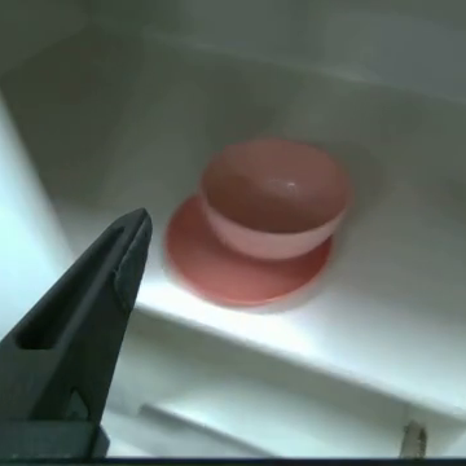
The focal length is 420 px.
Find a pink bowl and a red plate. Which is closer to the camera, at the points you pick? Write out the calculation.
Pink bowl: at (275, 196), depth ≈ 44.0 cm
Red plate: at (237, 280), depth ≈ 38.5 cm
Comparison: 38.5 < 44.0
Closer: red plate
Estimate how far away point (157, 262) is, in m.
0.41
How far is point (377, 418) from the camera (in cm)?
58.5
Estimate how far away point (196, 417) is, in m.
0.59
